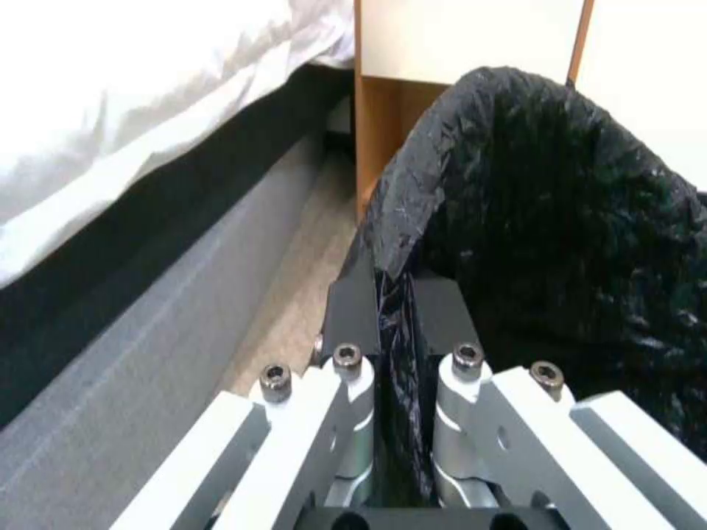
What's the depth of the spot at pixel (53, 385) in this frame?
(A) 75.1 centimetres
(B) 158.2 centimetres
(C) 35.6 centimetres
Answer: C
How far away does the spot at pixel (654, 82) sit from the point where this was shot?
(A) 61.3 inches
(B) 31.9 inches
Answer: B
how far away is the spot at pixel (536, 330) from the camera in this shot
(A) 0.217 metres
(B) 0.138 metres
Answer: A
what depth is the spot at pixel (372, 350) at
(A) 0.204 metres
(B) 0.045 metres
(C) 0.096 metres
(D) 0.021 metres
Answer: C
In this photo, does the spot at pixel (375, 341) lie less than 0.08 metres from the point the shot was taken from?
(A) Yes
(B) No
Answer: B
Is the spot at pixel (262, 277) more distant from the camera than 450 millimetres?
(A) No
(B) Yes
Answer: B
